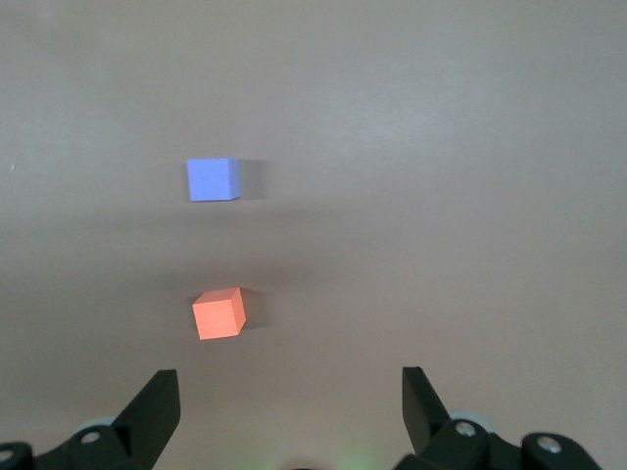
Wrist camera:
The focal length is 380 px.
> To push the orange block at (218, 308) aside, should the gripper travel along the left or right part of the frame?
left
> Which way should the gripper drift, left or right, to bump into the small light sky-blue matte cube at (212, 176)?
left
